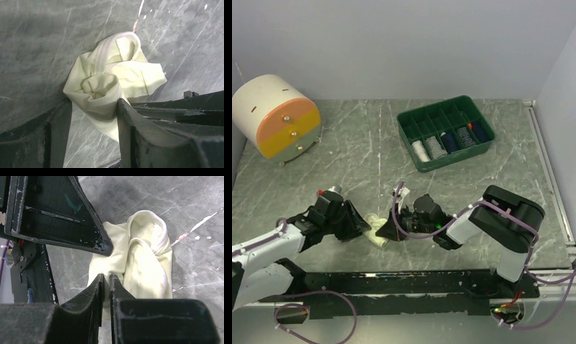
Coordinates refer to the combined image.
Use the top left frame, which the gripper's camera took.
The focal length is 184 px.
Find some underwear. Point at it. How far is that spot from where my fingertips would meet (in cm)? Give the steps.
Where the fingertips would meet: at (92, 100), depth ~ 14.9 cm
Underwear: at (112, 78), depth ~ 14.0 cm
Ahead = object depth - fingertip depth = 14.0 - 14.9 = -0.9 cm
Right of the fingertips ~ 1.5 cm
Down from the fingertips ~ -1.8 cm
Distance = sqrt(ahead**2 + right**2 + down**2) = sqrt((-0.9)**2 + 1.5**2 + (-1.8)**2) = 2.5 cm
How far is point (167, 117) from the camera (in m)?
0.167
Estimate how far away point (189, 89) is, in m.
0.320
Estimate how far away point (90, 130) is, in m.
0.191
